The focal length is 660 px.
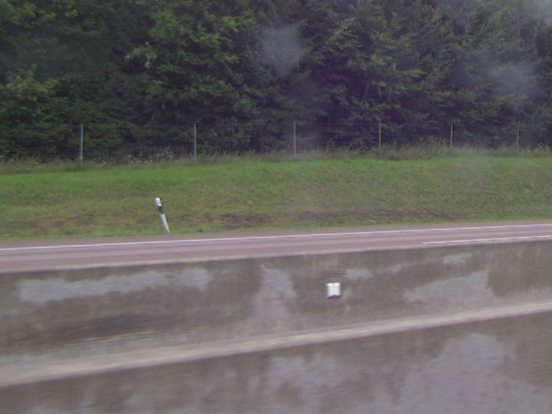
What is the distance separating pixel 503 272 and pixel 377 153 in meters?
30.1

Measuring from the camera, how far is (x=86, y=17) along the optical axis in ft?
124

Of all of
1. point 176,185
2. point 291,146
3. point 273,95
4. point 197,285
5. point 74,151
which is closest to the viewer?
point 197,285

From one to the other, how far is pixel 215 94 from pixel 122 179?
981 cm

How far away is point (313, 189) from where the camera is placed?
28.4m

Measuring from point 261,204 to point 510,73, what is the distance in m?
24.4

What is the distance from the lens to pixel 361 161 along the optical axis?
32.3 metres

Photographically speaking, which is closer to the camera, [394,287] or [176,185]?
[394,287]

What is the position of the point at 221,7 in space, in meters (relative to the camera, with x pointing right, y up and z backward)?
(-2.74, 9.78, -33.69)

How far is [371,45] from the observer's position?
3721 cm

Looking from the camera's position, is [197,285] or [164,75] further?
[164,75]

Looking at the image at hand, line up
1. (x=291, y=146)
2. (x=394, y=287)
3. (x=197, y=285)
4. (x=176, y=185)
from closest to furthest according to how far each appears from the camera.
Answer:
(x=197, y=285), (x=394, y=287), (x=176, y=185), (x=291, y=146)

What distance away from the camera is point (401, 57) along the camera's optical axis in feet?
127

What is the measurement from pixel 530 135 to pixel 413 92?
9397 mm

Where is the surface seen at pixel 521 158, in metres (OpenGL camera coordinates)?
(14.06, 2.59, -36.15)

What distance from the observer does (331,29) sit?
35.3 meters

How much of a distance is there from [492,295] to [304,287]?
70.0 inches

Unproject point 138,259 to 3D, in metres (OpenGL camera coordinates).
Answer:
(-0.86, -0.32, -4.46)

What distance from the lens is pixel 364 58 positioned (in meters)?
36.5

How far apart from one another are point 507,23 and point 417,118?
10281mm

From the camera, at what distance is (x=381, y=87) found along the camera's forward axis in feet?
121

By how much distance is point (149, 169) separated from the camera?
94.1ft
